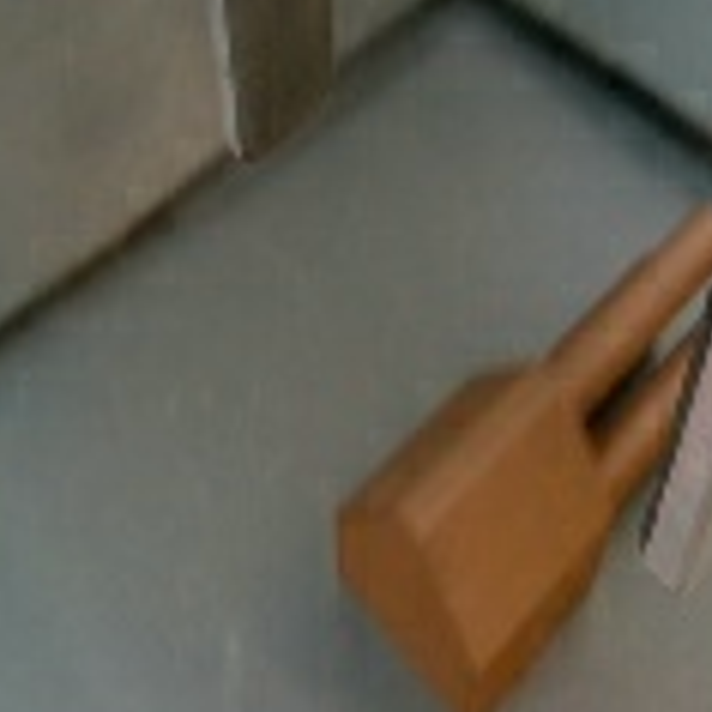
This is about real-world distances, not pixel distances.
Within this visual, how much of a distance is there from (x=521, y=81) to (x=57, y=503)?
0.556 ft

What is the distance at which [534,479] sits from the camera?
6.99 inches

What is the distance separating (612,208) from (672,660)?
0.11m

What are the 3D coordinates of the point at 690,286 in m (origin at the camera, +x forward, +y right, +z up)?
(0.208, 0.074, 0.011)

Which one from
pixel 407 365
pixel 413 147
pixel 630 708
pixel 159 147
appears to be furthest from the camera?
pixel 413 147

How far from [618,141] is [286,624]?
0.15 m

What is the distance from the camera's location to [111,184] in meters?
0.25

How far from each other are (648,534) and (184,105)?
0.562 ft

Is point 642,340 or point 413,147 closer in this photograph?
point 642,340

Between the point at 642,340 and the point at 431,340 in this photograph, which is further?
the point at 431,340

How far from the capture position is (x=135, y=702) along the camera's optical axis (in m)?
0.19

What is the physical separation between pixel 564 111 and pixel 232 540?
14.8 centimetres

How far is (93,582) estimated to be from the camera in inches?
8.02

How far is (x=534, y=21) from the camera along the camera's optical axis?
0.30 meters

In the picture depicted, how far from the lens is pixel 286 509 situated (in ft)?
0.70

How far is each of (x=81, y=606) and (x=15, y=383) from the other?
0.05 meters

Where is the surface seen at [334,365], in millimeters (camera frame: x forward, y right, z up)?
(236, -5, -2)

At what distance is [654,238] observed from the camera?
0.854 ft

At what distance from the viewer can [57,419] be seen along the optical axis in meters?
0.23

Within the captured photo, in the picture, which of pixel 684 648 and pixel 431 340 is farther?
pixel 431 340

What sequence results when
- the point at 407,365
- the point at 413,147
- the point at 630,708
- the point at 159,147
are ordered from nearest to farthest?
the point at 630,708
the point at 407,365
the point at 159,147
the point at 413,147

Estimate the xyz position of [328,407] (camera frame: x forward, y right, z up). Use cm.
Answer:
(22.9, -0.6, -1.0)

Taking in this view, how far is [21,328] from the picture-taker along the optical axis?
243 mm
